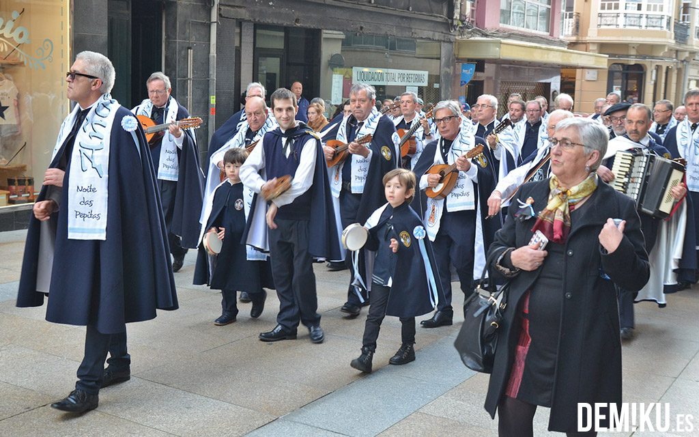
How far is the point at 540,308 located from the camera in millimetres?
3725

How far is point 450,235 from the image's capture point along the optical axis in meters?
7.66

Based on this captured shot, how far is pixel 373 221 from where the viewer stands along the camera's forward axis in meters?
6.46

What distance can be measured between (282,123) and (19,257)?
4.39m

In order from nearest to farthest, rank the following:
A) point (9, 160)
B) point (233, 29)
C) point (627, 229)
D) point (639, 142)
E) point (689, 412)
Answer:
point (627, 229)
point (689, 412)
point (639, 142)
point (9, 160)
point (233, 29)

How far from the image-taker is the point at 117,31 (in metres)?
13.3

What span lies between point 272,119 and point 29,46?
4830 millimetres

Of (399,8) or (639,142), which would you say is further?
(399,8)

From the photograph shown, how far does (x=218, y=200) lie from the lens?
24.1 ft

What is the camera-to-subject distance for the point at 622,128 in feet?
25.3

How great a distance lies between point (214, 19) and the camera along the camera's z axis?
14.2 metres

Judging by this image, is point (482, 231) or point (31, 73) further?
point (31, 73)

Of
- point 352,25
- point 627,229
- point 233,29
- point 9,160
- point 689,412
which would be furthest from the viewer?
point 352,25

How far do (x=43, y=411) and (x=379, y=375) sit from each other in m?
2.21

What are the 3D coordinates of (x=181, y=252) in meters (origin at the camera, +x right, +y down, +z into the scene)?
(-1.83, 0.37, 9.55)

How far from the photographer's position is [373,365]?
20.7ft

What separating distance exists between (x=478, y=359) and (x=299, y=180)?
3.10 m

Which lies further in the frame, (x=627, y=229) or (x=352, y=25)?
(x=352, y=25)

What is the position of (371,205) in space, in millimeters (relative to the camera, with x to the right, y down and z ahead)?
(201, -125, 8242)

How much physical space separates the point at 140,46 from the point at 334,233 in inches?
322

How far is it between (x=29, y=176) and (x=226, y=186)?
5350 millimetres

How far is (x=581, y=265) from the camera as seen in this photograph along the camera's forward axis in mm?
3660

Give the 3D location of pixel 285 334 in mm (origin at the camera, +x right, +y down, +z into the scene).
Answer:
(-497, 906, 6844)
